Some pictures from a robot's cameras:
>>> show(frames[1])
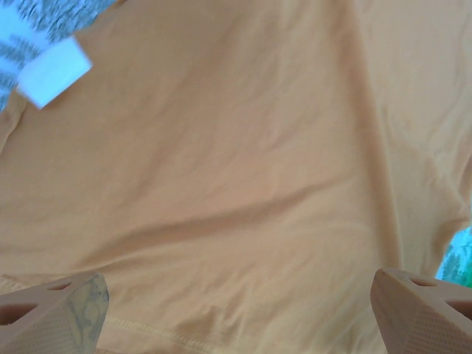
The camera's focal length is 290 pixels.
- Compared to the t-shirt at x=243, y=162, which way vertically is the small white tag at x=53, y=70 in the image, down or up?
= up
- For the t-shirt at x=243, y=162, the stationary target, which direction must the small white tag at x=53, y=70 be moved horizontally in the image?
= right
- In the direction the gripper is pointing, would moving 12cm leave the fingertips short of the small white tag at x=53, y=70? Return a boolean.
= False
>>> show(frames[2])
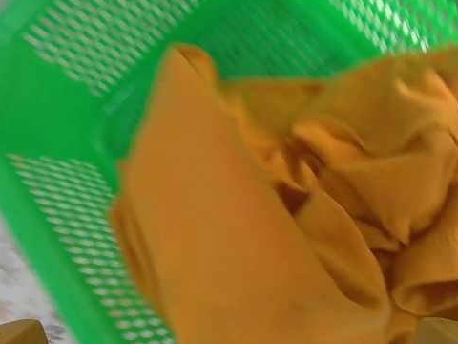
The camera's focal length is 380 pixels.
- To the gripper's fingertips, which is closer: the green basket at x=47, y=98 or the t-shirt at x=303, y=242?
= t-shirt
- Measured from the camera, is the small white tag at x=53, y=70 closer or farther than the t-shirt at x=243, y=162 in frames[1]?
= closer
